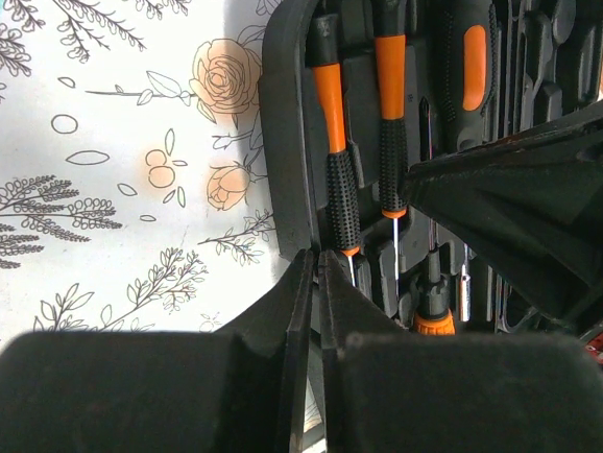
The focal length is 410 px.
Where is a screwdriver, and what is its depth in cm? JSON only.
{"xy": [322, 38], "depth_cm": 13.7}
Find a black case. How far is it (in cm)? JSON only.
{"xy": [292, 114], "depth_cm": 13.5}
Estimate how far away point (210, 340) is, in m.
0.034
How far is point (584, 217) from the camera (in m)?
0.126
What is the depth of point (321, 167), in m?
0.152
